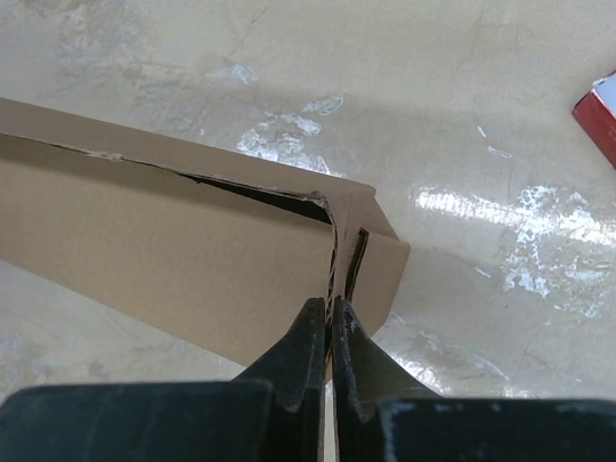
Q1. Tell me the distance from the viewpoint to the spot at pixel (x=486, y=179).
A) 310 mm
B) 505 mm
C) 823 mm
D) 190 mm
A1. A) 310 mm

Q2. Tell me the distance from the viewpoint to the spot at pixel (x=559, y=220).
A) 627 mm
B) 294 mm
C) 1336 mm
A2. B) 294 mm

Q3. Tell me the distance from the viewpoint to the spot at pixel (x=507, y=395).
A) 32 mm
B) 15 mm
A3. A) 32 mm

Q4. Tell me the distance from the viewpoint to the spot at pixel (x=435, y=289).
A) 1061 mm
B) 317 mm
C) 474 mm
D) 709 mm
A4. B) 317 mm

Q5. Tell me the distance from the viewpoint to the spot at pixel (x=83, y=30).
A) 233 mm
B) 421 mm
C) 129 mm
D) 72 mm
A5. B) 421 mm

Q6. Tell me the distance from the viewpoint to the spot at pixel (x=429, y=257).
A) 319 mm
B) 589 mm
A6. A) 319 mm

